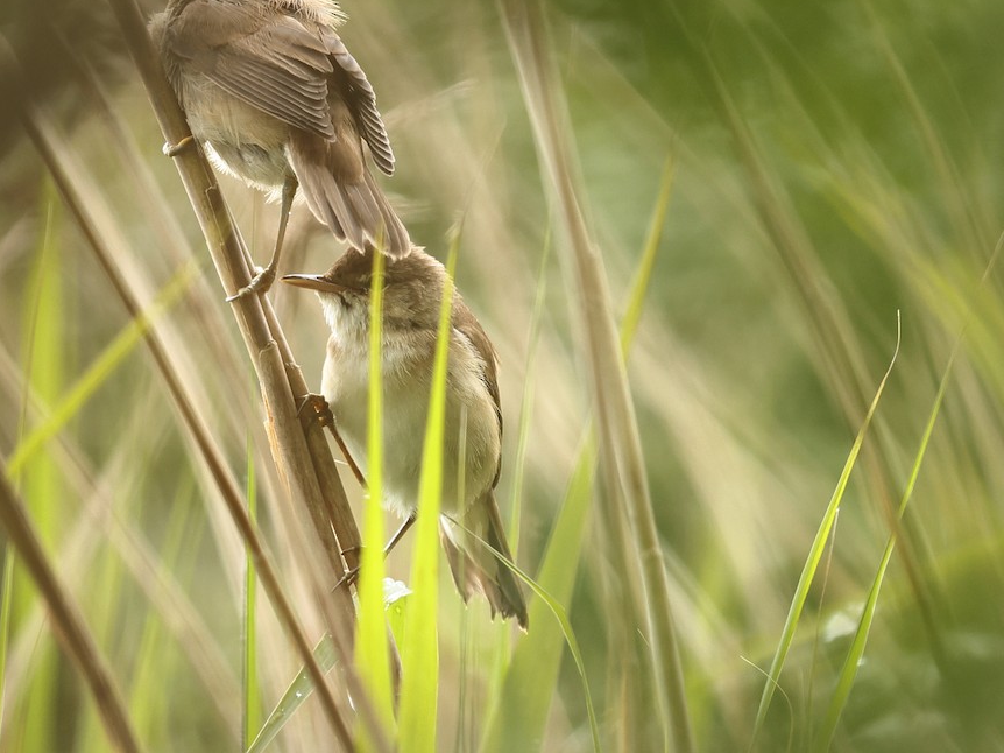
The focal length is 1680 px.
So how far away from us is the perched bird at pixel <412, 407> in this picture? Roughly is fine.
=> It's about 46 cm away.
How far does the camera sit from pixel <416, 314>? Roughly is fine.
=> 48 cm from the camera.
I'm trying to figure out how much farther back pixel <400, 308> is than pixel <989, 504>. Any idea? Roughly is fine.
=> 9 cm farther.
I'd like the distance from the camera to pixel <275, 49>. Roughly is fine.
=> It's 44 cm away.
distance from the perched bird at pixel <412, 407> to pixel <989, 504>? Roughly is fine.
=> roughly 15 cm
